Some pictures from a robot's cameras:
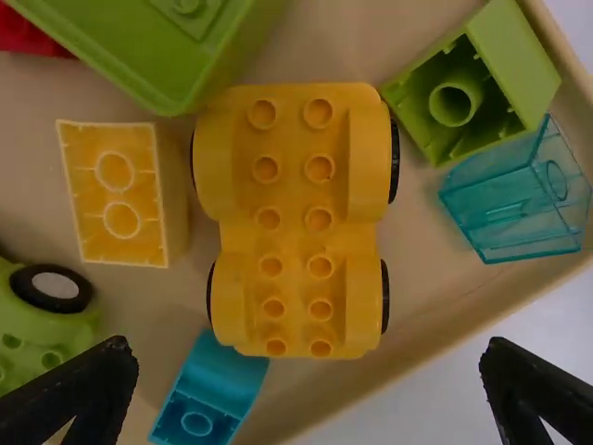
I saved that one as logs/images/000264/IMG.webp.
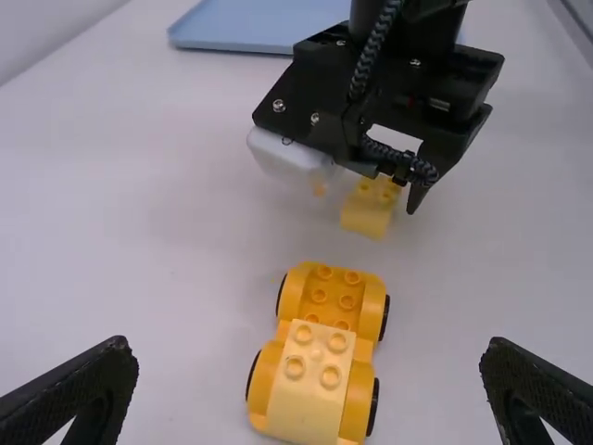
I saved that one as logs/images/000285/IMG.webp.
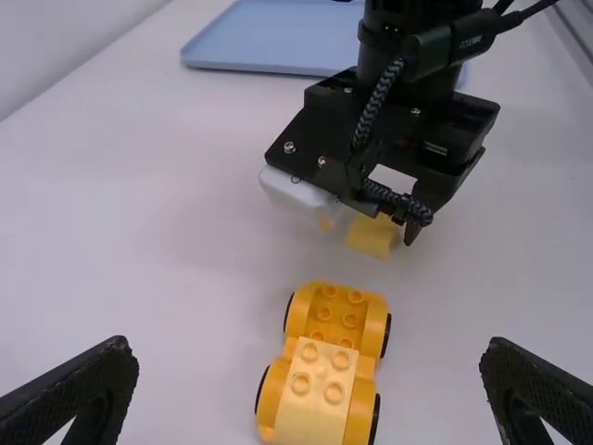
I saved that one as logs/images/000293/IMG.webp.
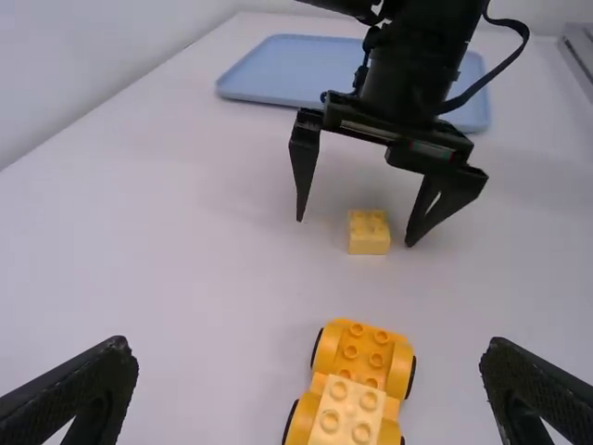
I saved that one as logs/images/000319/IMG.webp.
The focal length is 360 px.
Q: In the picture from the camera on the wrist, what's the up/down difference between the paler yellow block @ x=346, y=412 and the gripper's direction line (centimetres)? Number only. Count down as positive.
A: 9.1
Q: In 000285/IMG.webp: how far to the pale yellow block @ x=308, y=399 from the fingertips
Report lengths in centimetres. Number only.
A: 7.0
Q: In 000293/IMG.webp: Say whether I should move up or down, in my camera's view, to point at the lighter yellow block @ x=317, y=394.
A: down
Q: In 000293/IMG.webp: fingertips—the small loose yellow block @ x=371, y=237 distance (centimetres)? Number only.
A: 17.5
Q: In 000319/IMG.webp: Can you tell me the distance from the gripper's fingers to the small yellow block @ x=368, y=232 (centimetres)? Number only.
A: 21.3
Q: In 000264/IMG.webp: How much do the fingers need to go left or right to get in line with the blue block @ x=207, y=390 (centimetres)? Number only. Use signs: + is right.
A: -3.9
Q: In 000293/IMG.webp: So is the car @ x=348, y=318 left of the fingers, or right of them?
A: right
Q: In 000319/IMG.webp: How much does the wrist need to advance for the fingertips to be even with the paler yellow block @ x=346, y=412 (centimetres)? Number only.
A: 5.1
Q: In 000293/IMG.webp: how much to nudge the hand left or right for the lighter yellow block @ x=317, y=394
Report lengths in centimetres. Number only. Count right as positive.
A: 0.6
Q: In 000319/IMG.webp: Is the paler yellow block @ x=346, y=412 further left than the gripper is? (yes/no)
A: no
